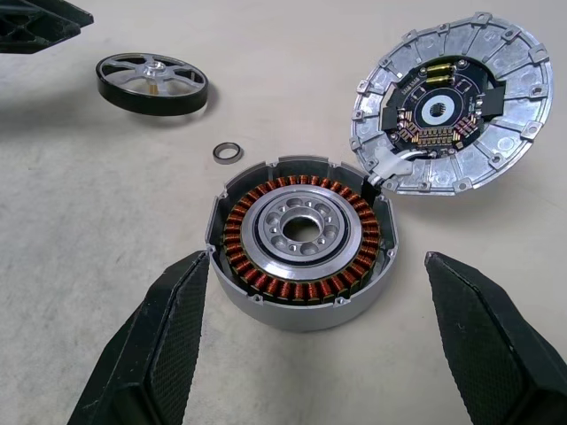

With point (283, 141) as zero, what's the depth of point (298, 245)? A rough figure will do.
around -9cm
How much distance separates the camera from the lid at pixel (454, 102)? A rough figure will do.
around 16cm
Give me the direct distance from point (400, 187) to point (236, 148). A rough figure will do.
around 12cm
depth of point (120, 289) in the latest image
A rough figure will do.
around 17cm
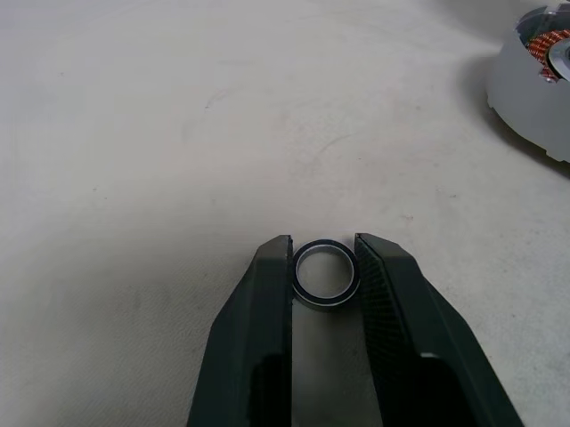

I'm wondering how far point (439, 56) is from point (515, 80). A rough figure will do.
around 6cm
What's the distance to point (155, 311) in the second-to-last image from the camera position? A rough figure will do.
around 7cm
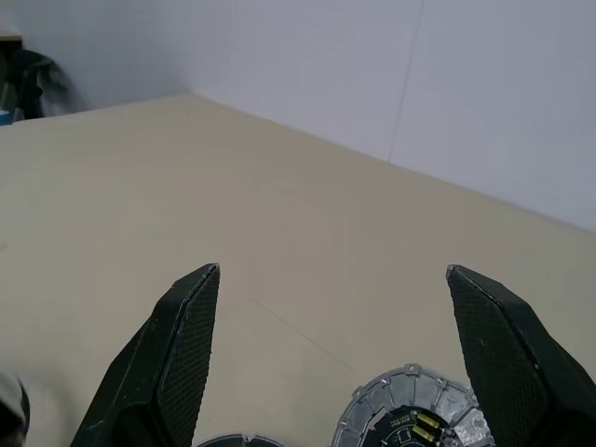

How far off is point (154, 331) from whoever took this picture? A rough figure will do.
around 7cm
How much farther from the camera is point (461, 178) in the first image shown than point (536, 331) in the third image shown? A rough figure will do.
8cm
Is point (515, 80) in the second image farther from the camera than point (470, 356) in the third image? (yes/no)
yes
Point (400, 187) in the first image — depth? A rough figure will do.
around 17cm
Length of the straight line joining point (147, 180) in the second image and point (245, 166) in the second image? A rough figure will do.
around 3cm
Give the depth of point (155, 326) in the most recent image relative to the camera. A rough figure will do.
around 7cm
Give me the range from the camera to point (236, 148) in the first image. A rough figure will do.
around 24cm
